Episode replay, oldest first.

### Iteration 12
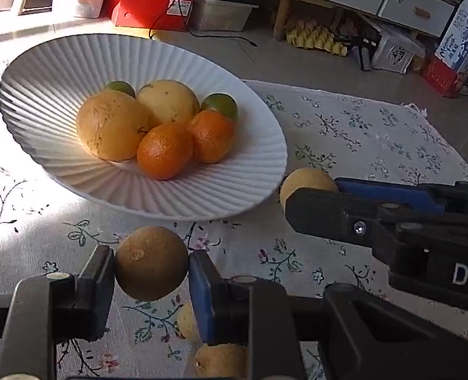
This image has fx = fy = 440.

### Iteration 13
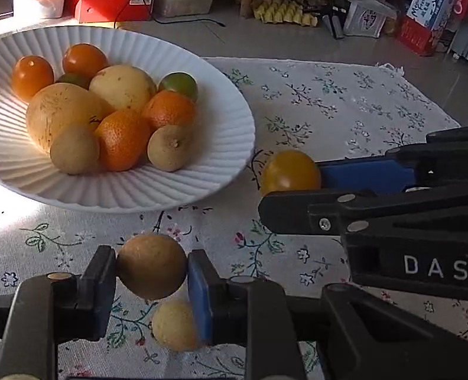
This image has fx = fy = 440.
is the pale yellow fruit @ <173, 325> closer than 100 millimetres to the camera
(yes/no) no
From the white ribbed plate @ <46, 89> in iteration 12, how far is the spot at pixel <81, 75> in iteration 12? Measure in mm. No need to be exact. A string stretched from the white ribbed plate @ <46, 89> in iteration 12 to the spot at pixel <81, 75> in iteration 12 would measure 39 millimetres.
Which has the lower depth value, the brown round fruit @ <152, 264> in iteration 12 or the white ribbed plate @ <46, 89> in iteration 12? Between the brown round fruit @ <152, 264> in iteration 12 and the white ribbed plate @ <46, 89> in iteration 12, the lens is nearest to the brown round fruit.
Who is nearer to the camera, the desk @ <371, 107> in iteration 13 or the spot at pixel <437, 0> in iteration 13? Out of the desk @ <371, 107> in iteration 13 and the spot at pixel <437, 0> in iteration 13, closest to the camera is the desk @ <371, 107> in iteration 13.
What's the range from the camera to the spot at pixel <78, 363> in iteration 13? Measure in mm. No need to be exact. The spot at pixel <78, 363> in iteration 13 lies at roughly 177 millimetres from the camera.
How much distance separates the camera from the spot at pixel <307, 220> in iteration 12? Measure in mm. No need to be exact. The camera is separated from the spot at pixel <307, 220> in iteration 12 by 165 millimetres.
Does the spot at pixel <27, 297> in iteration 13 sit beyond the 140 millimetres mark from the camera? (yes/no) no
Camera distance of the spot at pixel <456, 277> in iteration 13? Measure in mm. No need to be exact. The camera depth at the spot at pixel <456, 277> in iteration 13 is 96 millimetres.
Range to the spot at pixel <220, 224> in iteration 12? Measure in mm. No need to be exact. Seen from the camera, the spot at pixel <220, 224> in iteration 12 lies at a depth of 280 millimetres.
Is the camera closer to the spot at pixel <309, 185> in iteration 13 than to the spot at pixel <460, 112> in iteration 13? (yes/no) yes
